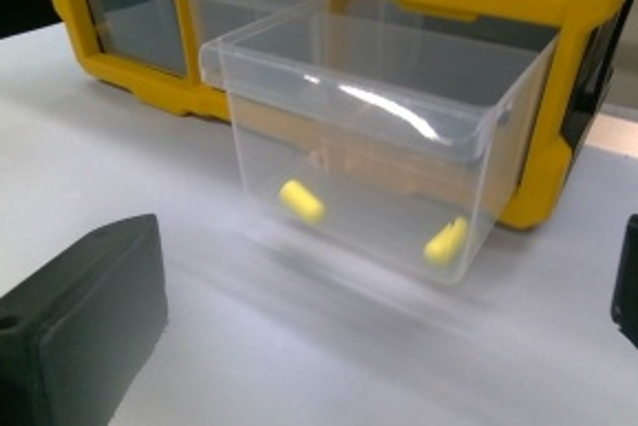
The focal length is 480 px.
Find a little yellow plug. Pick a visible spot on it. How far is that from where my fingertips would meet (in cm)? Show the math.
Where the fingertips would meet: at (383, 228), depth ≈ 11.2 cm
Little yellow plug: at (296, 195), depth ≈ 21.5 cm
Ahead = object depth − fingertip depth = 21.5 − 11.2 = 10.3 cm
Right of the fingertips ≈ -3.1 cm
Down from the fingertips ≈ -0.9 cm
Total distance = √(ahead² + right² + down²) = √(10.3² + (-3.1)² + (-0.9)²) = 10.8 cm
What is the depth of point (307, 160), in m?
0.199
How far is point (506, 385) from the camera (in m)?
0.184
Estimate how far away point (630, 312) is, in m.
0.087
